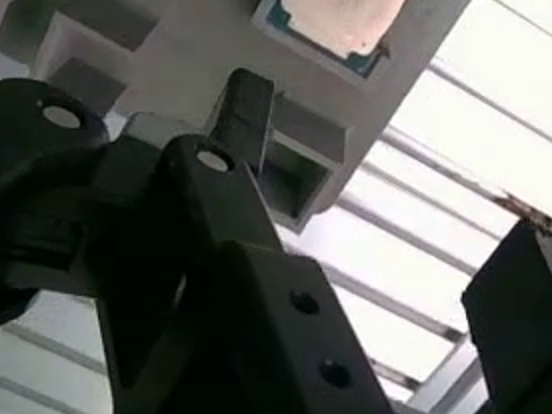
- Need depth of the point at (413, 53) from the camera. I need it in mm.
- Estimated at 334 mm.
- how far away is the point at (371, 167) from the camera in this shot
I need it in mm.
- 369 mm from the camera.
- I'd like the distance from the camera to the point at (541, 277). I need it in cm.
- About 13.3 cm from the camera.
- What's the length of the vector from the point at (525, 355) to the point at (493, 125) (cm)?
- It comes to 24.4 cm.
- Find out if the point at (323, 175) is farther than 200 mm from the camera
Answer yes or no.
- Yes
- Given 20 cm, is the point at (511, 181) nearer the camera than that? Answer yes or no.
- No
